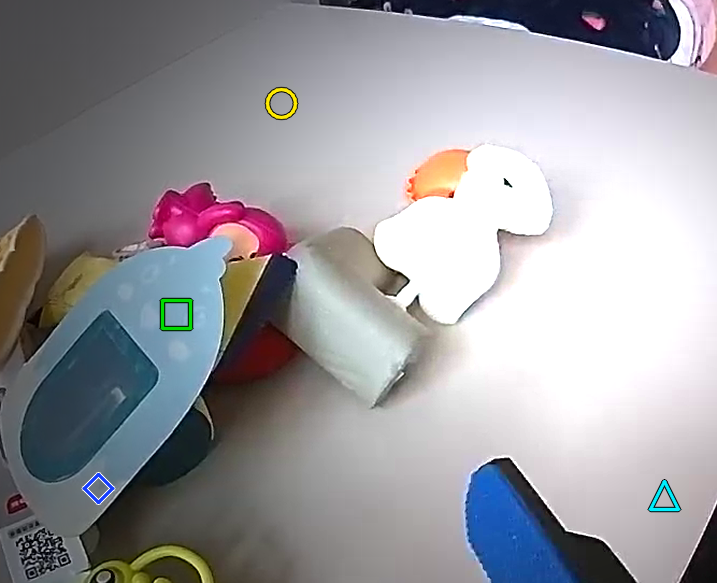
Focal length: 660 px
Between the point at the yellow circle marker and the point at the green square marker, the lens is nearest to the point at the green square marker.
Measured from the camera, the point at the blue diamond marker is 6.9 inches away.
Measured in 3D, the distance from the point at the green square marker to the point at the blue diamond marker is 2.3 inches.
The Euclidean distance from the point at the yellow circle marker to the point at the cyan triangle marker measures 13.6 inches.
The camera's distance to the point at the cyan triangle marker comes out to 7.7 inches.
